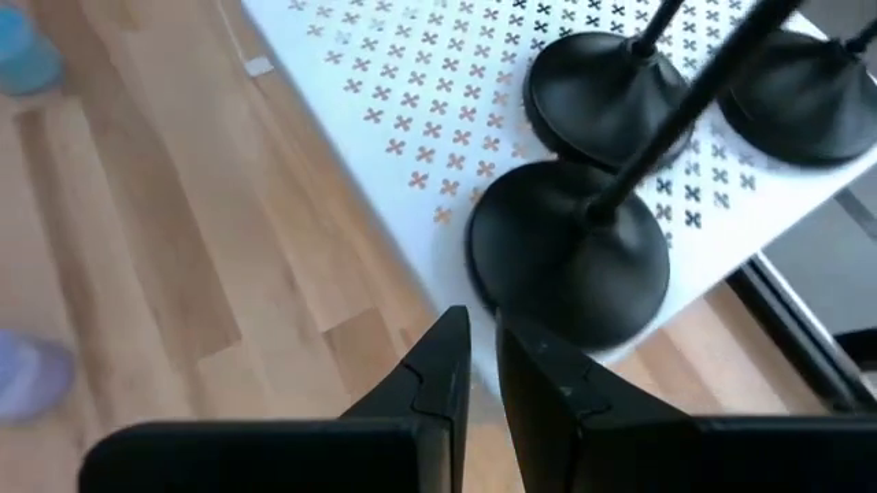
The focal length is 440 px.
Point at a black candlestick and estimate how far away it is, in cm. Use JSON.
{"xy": [604, 86], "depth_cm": 16.3}
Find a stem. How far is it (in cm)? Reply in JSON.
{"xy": [732, 54], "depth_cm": 8.3}
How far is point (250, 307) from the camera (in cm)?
28.8
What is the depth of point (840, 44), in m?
0.17
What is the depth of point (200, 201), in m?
0.31
